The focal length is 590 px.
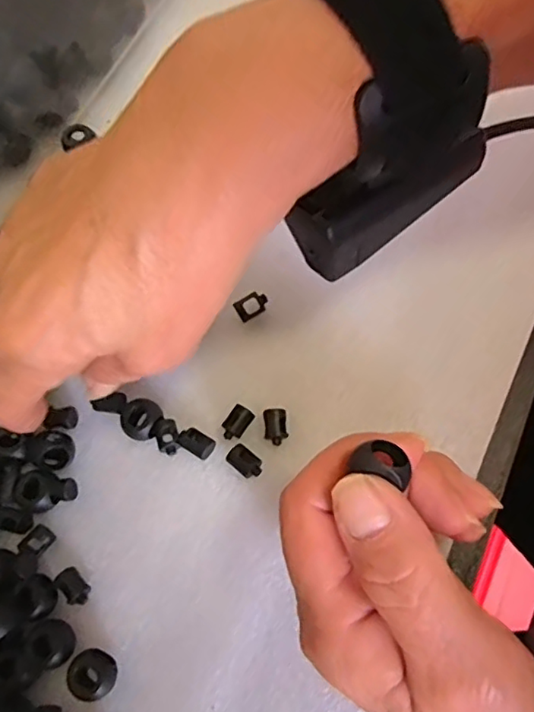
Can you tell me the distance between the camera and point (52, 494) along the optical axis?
24.1 centimetres

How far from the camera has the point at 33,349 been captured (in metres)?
0.18

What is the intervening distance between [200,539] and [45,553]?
64mm

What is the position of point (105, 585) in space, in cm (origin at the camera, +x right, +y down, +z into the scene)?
(-6.5, 9.2, 23.1)

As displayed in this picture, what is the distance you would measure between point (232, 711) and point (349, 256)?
17.1 cm

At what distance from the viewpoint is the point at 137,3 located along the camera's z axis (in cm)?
33.0

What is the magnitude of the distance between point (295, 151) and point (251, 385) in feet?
0.40

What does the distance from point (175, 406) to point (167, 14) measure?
0.721ft

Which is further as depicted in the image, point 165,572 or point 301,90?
point 165,572

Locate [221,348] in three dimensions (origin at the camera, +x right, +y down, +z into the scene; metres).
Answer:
(-0.020, -0.003, 0.262)

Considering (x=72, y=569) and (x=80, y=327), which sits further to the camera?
(x=72, y=569)

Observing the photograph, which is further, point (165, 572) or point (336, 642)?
point (165, 572)

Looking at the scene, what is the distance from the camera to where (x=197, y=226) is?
16.2cm

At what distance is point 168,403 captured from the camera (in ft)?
0.83

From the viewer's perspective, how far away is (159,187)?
158mm

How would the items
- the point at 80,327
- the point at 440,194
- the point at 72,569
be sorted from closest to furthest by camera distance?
the point at 80,327, the point at 440,194, the point at 72,569

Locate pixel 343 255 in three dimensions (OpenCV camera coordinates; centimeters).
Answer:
(2.7, -3.5, 21.0)

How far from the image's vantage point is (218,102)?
0.15 meters

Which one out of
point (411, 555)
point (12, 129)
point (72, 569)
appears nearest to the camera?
point (411, 555)

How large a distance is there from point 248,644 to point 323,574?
7.9 cm

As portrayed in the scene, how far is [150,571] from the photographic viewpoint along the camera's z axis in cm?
23.1

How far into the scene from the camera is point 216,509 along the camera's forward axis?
0.774 ft

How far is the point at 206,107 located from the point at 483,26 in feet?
0.23
